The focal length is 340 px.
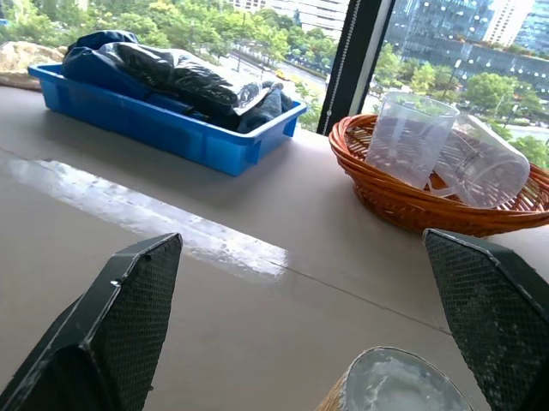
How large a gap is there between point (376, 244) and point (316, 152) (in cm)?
22.0

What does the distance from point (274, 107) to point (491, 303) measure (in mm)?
455

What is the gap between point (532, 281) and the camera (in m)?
0.065

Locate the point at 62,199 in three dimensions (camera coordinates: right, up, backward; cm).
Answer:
(-20.2, 0.6, -32.8)

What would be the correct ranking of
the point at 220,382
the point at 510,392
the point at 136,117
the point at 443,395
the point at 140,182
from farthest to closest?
the point at 136,117 > the point at 140,182 > the point at 220,382 > the point at 443,395 > the point at 510,392

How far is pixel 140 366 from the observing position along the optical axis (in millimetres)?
71

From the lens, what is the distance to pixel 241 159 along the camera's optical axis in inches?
16.18

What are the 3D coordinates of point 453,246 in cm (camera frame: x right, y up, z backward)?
(4.7, -1.0, -8.6)

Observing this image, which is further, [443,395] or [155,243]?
[443,395]

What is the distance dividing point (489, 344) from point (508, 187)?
0.381 metres

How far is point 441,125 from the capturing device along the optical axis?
371mm

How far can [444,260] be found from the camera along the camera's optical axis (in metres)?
0.090

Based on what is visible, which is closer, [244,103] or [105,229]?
[105,229]

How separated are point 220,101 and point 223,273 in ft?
0.857

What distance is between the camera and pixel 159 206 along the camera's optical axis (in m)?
0.341

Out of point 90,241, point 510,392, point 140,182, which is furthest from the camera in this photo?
point 140,182

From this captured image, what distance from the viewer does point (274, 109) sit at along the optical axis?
49.0 centimetres

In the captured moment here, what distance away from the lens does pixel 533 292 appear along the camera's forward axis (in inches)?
2.48

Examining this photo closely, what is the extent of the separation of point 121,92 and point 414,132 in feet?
1.284

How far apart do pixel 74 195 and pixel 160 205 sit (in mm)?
85

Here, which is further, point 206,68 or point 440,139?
point 206,68

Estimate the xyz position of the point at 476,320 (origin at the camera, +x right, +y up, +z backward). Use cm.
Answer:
(4.7, -2.6, -7.6)

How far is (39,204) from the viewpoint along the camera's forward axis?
316 millimetres
